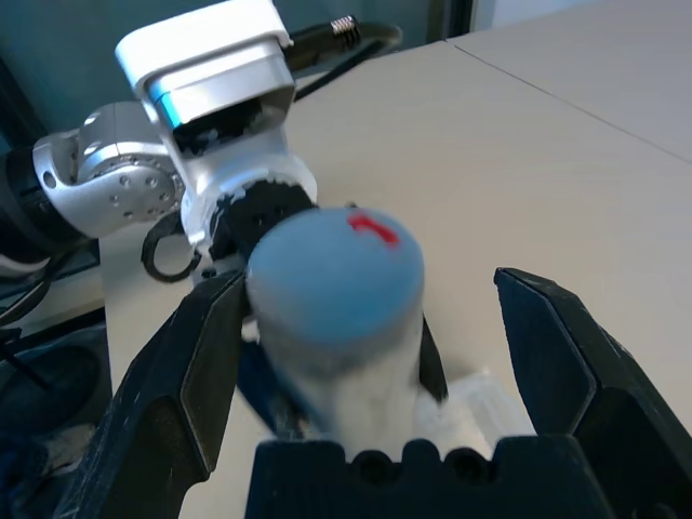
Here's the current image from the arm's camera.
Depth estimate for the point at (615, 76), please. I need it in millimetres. 637 mm
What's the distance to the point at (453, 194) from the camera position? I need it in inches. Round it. 19 in
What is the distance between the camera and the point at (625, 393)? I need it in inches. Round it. 3 in
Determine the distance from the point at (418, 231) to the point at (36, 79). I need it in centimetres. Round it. 111 cm
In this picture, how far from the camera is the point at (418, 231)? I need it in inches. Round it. 17 in
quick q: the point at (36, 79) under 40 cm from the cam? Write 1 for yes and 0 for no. 0
